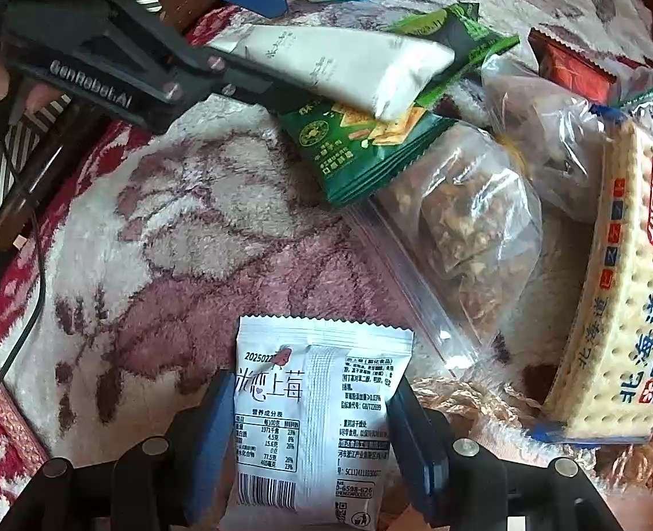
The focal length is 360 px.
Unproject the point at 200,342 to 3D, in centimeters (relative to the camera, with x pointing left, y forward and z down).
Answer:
(5.0, 13.2, 3.0)

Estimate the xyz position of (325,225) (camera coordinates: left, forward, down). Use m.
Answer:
(0.001, 0.140, -0.016)

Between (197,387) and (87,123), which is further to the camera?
(87,123)

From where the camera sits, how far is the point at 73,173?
224 millimetres

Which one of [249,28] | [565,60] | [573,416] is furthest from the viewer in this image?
[249,28]

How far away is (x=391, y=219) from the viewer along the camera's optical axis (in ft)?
0.39

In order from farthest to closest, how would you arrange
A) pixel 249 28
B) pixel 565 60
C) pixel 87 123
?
pixel 87 123
pixel 249 28
pixel 565 60

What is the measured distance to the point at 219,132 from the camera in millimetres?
171

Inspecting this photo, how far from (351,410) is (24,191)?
30.0cm

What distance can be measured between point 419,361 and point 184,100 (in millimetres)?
118

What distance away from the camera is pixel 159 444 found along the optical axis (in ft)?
0.23

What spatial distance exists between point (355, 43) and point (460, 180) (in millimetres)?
82

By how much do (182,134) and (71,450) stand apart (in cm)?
18.4

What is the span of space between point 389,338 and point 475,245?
0.134ft

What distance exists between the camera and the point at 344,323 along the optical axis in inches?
4.61

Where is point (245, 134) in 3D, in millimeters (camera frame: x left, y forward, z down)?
(40, 166, -66)

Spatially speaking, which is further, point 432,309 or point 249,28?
point 249,28

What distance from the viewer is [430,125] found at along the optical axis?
11.3 centimetres

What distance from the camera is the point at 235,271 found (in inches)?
5.47

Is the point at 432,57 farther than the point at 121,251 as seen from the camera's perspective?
No

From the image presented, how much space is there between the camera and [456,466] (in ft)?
0.22

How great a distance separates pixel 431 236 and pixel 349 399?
0.06m

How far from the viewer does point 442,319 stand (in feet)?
0.38
